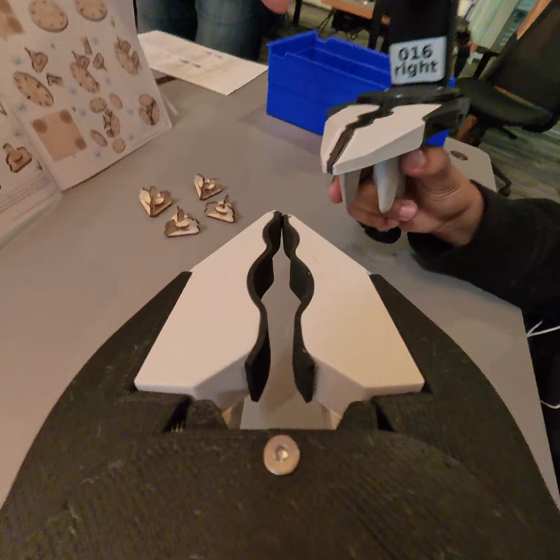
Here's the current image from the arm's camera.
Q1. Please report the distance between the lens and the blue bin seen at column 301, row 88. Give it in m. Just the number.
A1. 0.43

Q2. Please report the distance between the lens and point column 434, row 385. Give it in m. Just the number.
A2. 0.07

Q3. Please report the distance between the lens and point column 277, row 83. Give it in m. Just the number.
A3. 0.44

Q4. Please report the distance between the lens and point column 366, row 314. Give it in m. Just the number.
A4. 0.08

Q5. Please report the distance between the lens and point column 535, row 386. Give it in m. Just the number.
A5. 0.26

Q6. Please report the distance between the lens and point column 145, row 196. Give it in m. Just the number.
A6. 0.30

